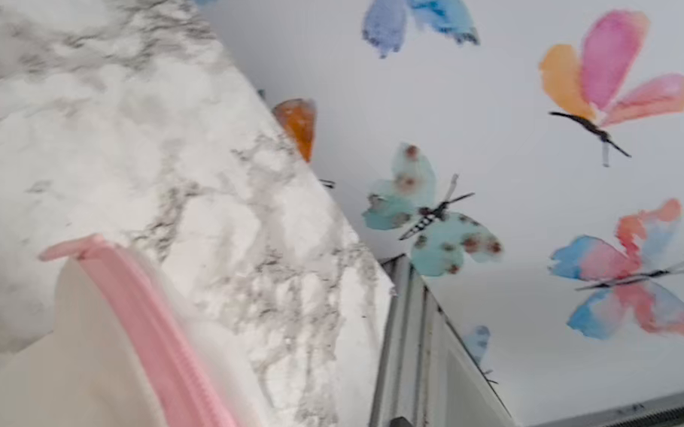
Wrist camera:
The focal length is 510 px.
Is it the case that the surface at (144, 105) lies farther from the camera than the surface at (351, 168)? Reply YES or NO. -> NO
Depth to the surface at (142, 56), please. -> 33.6 cm
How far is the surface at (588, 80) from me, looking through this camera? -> 46.6 cm
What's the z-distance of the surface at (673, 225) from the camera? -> 51.0 cm
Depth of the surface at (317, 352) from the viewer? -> 35.4 cm
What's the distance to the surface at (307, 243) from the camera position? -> 41.2 cm
